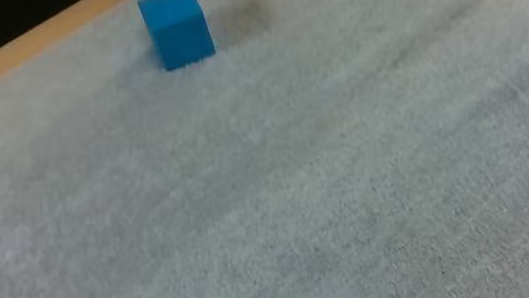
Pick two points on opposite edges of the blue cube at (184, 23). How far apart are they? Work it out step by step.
Actual size ~ 3.8 cm
Endpoints: (153, 36), (203, 17)
Size in the image = sqrt((203 - 153)**2 + (36 - 17)**2) = 53 px
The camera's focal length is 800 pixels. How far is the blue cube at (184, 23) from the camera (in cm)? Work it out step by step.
Depth = focal length * actual size / size in the image = 800 * 3.8 / 53 = 57.4 cm
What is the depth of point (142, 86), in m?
0.58
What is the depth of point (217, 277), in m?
0.47
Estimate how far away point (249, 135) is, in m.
0.54
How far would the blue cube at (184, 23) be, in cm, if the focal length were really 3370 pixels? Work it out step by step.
Depth = focal length * actual size / size in the image = 3370 * 3.8 / 53 = 241.6 cm
